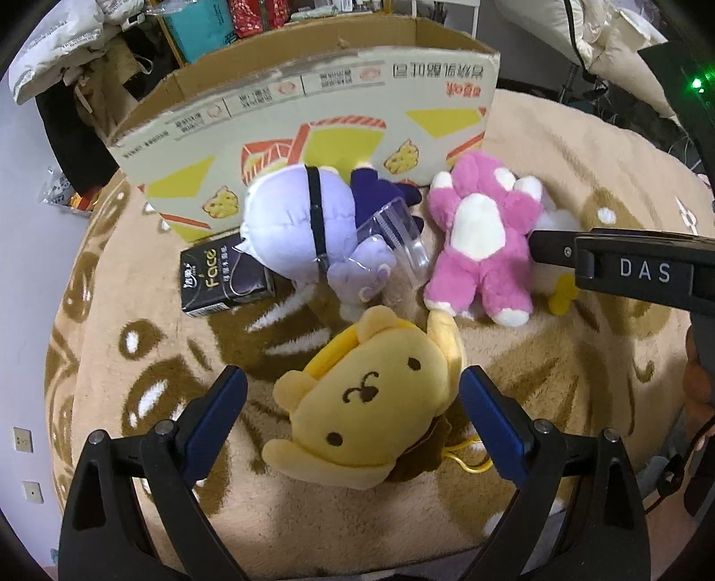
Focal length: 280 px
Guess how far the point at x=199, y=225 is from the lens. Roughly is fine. 18 centimetres
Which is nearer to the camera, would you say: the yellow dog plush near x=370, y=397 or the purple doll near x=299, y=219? the yellow dog plush
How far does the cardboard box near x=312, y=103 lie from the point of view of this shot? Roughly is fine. 12 centimetres
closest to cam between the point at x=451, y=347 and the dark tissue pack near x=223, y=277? the point at x=451, y=347
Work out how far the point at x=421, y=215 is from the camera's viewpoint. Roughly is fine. 19 centimetres
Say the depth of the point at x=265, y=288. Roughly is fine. 16 centimetres
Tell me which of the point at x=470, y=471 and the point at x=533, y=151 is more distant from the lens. the point at x=533, y=151
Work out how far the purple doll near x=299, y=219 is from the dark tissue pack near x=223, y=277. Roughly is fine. 7 centimetres
